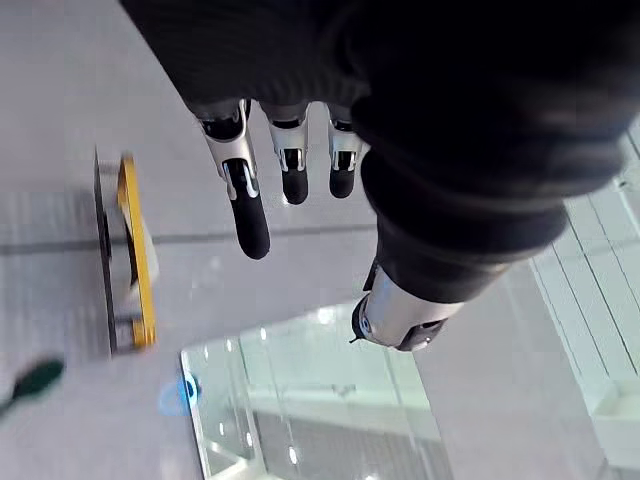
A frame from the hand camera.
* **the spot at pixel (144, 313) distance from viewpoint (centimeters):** 42
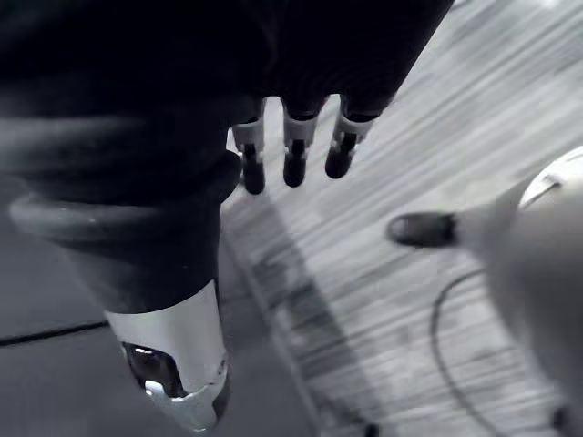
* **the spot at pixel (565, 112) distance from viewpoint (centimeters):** 47
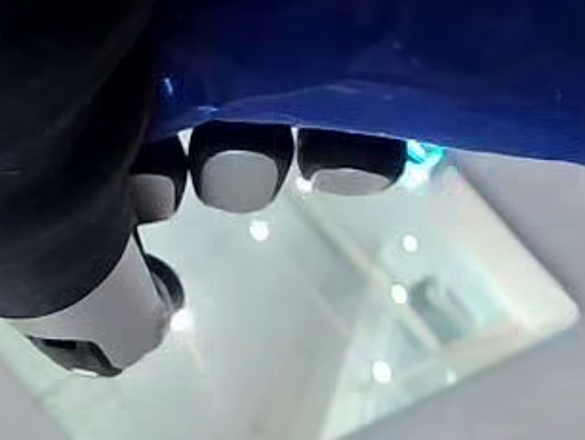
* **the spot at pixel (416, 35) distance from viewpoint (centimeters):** 9
